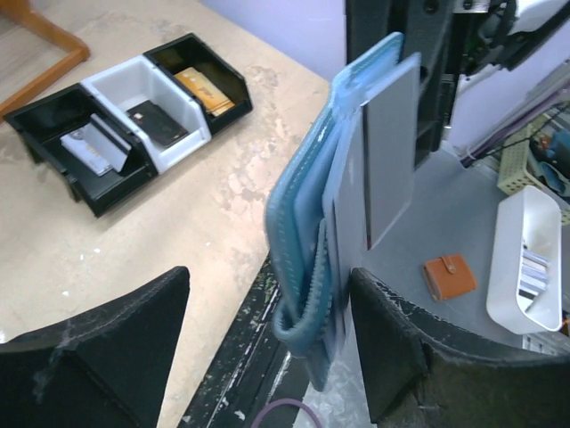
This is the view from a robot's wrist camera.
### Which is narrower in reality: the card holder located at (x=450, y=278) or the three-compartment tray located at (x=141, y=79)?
the card holder

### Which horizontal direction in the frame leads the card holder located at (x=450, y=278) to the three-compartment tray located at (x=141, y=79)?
left

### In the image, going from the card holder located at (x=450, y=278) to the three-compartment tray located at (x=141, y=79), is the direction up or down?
up

